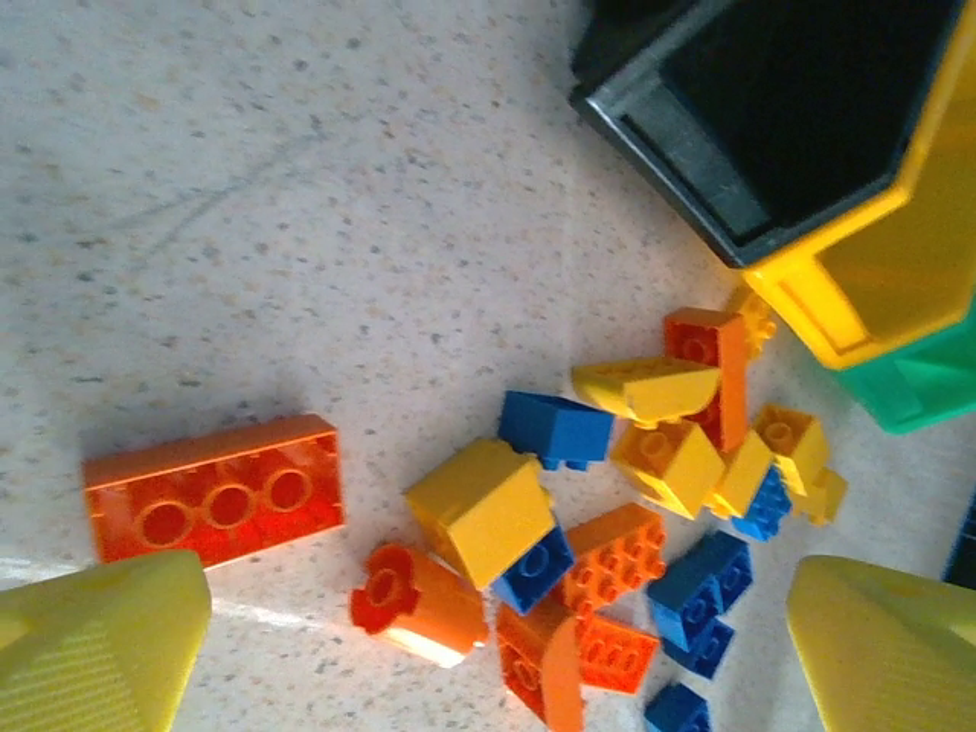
Give the along-axis distance from the fingertip plane to the orange brick at (618, 545).
Answer: Along the gripper's pointing direction, the orange brick at (618, 545) lies ahead of the fingertips by 135mm.
How big is the sideways gap from the hand to the yellow brick at (482, 510), and which way?
Answer: Taken left-right from the claw, the yellow brick at (482, 510) is located 5mm to the left.
Robot, how far forward along the gripper's axis is the yellow brick at (482, 510) from your fingertips?
Answer: Counting only the direction the gripper points, the yellow brick at (482, 510) is ahead of the jaw tips by 89mm.
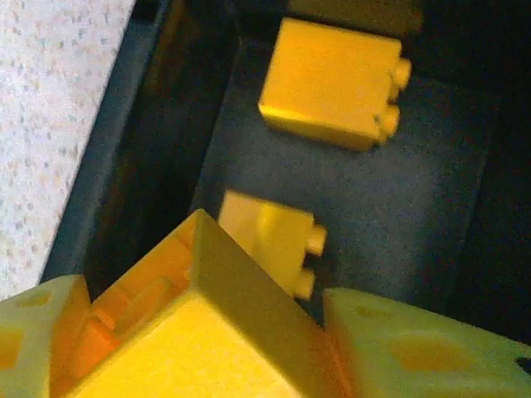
Give the along-axis distance from the fingertip plane to the black bin at (455, 221).
Answer: Along the gripper's pointing direction, the black bin at (455, 221) lies ahead of the fingertips by 64mm.
How big is the sideways gap from the hand to the black bin at (455, 221), and which way?
Answer: Taken left-right from the claw, the black bin at (455, 221) is located 86mm to the right.
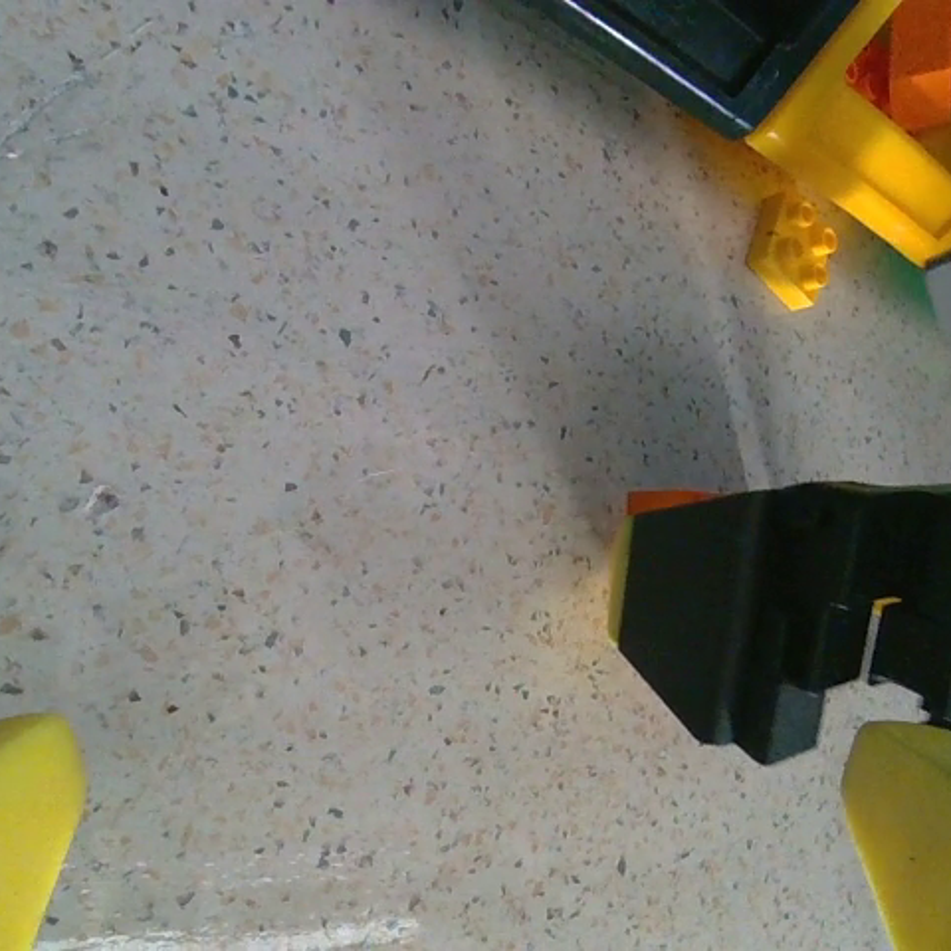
Give the along-axis distance from the fingertip plane to the yellow bin at (932, 189).
Answer: Along the gripper's pointing direction, the yellow bin at (932, 189) lies ahead of the fingertips by 224mm.
How big is the sideways gap from the hand to the yellow bin at (932, 189), and which way?
Answer: Taken left-right from the claw, the yellow bin at (932, 189) is located 166mm to the right.
